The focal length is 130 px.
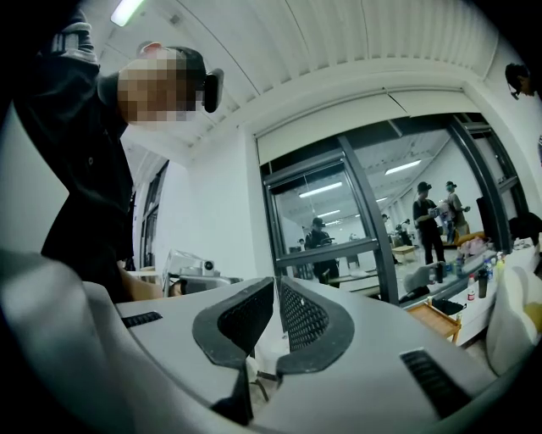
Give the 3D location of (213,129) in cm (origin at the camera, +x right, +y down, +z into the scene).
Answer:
(-87.8, -119.7, 150.9)

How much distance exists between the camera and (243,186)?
108.4cm

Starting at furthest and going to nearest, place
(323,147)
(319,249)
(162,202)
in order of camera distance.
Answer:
1. (162,202)
2. (323,147)
3. (319,249)

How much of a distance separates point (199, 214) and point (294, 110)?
62.60 inches

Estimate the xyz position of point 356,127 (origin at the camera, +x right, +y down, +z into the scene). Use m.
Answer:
(0.751, -0.811, 0.949)

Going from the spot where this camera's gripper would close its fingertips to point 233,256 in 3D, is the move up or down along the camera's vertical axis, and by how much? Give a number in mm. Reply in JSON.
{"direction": "down", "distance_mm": 286}

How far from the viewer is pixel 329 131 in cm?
106.1

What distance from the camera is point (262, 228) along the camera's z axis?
1082mm

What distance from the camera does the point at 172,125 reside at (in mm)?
1255

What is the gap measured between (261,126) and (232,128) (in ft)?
1.255

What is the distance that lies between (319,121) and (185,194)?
191.8 cm

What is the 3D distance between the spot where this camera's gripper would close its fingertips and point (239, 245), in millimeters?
919

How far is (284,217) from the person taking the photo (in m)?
1.341

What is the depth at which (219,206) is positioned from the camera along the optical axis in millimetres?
1166

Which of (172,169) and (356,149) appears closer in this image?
(356,149)

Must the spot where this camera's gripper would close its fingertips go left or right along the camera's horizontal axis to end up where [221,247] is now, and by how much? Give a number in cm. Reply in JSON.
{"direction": "left", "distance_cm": 46.5}

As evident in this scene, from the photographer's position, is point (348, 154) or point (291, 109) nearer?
point (348, 154)

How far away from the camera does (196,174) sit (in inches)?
60.99

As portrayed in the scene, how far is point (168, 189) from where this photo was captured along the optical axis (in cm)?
199.6

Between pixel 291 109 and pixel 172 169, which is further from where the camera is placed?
pixel 172 169

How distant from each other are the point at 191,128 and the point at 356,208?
7.445 feet

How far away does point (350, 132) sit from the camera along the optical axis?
47.97 inches

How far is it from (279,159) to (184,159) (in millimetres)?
1533

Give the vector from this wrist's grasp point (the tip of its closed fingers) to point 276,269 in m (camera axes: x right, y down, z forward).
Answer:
(0.011, 0.428, 0.955)

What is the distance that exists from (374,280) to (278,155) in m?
1.779

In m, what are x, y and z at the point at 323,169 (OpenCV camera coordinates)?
(0.439, -0.403, 1.098)

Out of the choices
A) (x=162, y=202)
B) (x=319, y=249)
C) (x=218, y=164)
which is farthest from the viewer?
(x=162, y=202)
